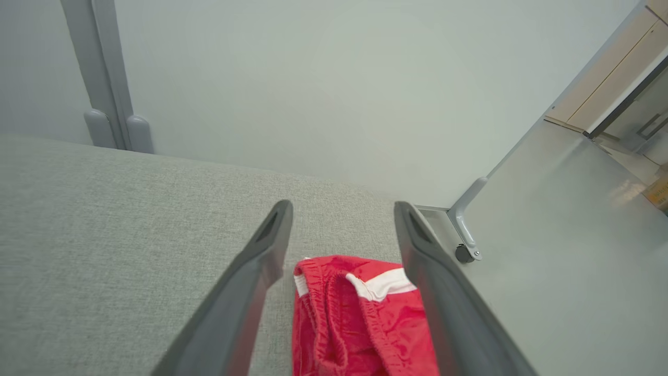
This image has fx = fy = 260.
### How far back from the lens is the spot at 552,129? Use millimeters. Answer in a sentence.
The distance between the lens and the spot at 552,129 is 2617 millimeters.

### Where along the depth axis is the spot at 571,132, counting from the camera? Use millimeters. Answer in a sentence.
The spot at 571,132 has a depth from the camera of 2783 millimeters.

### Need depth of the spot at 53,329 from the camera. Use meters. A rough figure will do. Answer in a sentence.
The spot at 53,329 has a depth from the camera of 0.15 meters.

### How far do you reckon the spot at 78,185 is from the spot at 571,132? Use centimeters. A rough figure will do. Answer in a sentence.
The actual distance between the spot at 78,185 and the spot at 571,132 is close to 389 centimeters.

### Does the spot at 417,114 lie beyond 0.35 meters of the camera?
Yes.

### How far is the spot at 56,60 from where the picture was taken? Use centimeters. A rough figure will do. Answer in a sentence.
The spot at 56,60 appears at a camera distance of 43 centimeters.

